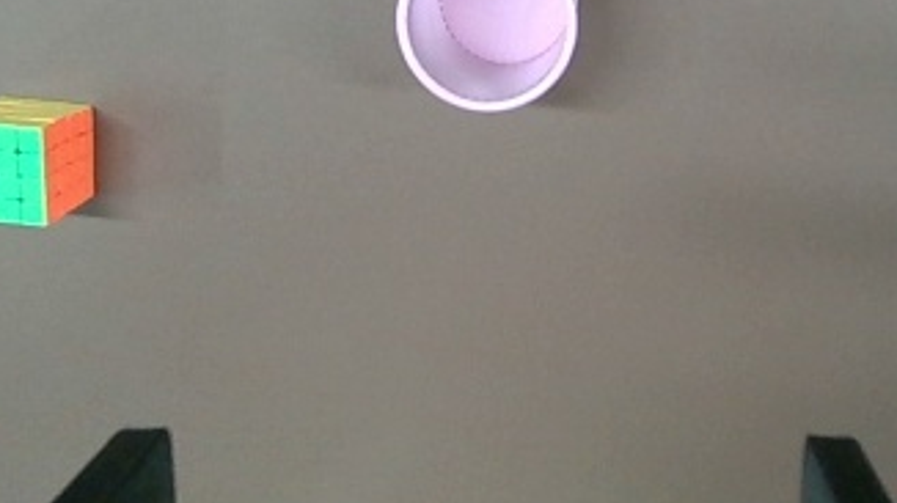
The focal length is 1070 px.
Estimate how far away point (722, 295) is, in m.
0.65
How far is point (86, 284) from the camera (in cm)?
68.1
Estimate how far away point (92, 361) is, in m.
0.69
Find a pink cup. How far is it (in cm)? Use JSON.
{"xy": [488, 4], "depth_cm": 61.7}
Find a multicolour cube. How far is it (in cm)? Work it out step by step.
Pixel: (17, 155)
Edges: (19, 100), (19, 224)
Apparent size = 224 − 100 = 124 px
True size ≈ 7.4 cm
Distance = focal length × true size / apparent size = 1070 × 7.4 / 124 = 63.9 cm
